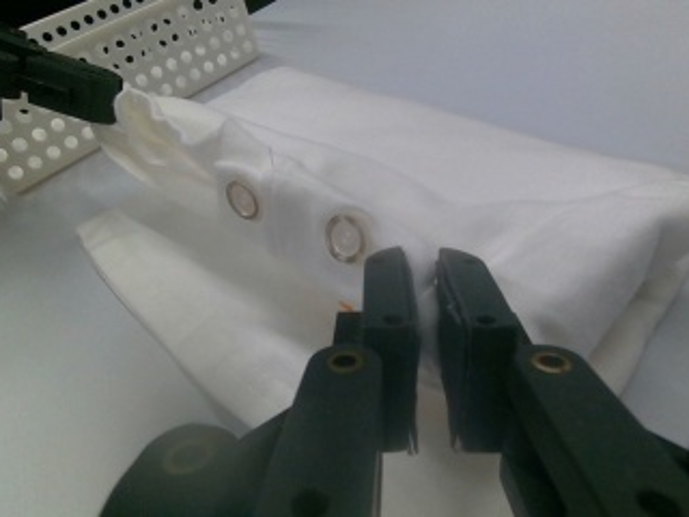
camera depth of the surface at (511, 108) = 26 cm
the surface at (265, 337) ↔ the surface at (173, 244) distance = 10 cm
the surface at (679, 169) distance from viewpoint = 19 cm
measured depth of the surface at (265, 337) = 19 cm
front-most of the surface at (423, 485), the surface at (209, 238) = the surface at (423, 485)
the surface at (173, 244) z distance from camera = 26 cm
